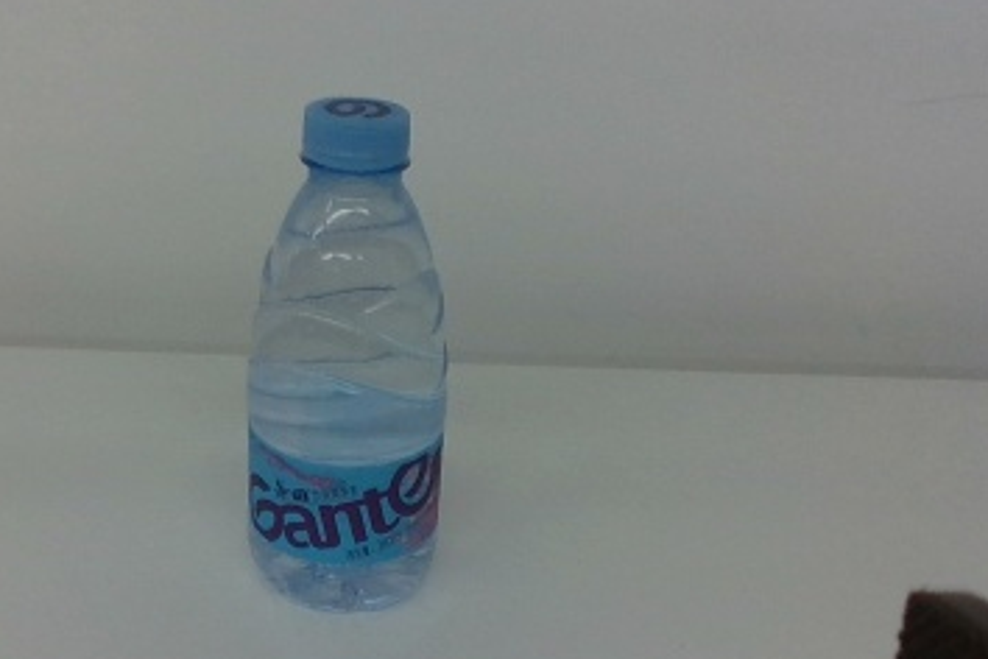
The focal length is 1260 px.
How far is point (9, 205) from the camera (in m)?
0.63
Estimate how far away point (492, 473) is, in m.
0.53
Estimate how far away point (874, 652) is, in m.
0.44
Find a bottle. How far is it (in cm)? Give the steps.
Pixel: (350, 325)
Edge pixels: (252, 354), (445, 354)
Apparent span = 445 - 252 = 193 px
Physical span ≈ 6.2 cm
Depth = focal length * physical span / apparent span = 1260 * 6.2 / 193 = 40.5 cm
